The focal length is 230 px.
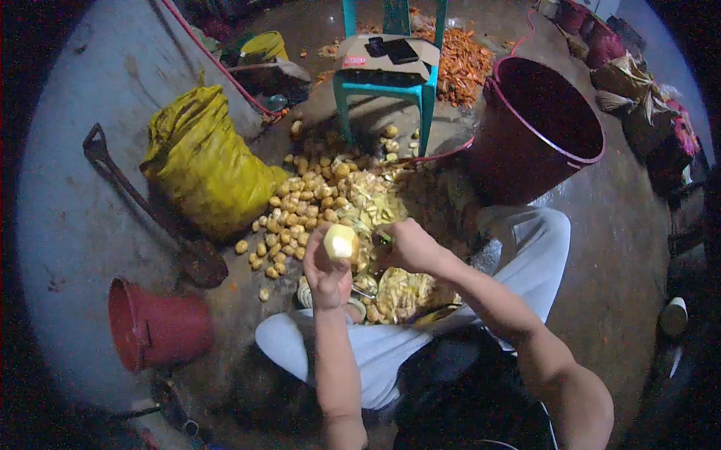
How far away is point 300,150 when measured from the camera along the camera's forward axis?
1091 millimetres

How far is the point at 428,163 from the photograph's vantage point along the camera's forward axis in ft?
3.259

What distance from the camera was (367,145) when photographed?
105.1 centimetres

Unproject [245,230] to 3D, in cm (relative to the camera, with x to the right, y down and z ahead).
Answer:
(-58.2, 3.2, 96.6)

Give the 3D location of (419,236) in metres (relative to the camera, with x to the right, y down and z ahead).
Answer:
(0.079, 0.022, 0.365)

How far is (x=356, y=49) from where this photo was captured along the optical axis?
644 mm

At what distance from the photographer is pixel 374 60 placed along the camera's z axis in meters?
0.626

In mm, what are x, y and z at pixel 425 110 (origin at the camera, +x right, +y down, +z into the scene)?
(192, -394, 716)

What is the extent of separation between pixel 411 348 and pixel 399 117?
3.403 feet

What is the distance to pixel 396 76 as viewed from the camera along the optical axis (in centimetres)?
64.4

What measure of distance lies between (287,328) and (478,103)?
4.454 ft

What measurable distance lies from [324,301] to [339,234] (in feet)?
0.348

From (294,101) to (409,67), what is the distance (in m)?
0.818

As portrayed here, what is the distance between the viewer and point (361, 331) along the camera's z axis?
0.491 m

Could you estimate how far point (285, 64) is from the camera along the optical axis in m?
1.116

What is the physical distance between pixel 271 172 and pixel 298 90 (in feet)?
1.965

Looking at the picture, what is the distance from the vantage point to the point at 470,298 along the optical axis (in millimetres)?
341

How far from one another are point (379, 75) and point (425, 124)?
245 millimetres
